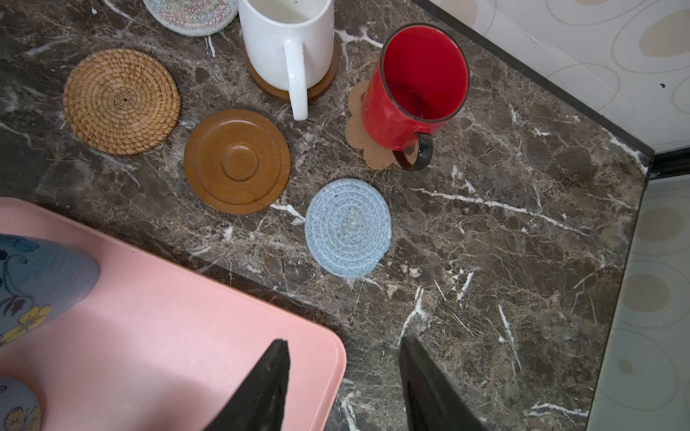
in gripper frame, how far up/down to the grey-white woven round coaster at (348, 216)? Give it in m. Go 0.042 meters down.
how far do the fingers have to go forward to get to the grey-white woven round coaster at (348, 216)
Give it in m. 0.191 meters ahead.
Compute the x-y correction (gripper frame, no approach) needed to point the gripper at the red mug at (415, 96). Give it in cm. The gripper should go 9.1 centimeters right and 7.5 centimeters up.
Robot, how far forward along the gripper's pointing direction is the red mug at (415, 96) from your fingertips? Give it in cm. Around 26.4 centimeters to go.
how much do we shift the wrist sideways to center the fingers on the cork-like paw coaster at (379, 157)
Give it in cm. Close to 4.6 centimeters right.
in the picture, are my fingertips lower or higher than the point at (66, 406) The fingertips are higher in the picture.
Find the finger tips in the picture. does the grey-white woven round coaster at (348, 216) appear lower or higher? The grey-white woven round coaster at (348, 216) is higher in the picture.
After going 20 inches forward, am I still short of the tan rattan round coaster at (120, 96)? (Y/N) N.
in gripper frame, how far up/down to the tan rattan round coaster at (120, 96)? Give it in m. The gripper should go 0.077 meters up.
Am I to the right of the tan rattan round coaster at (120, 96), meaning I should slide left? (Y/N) Y.
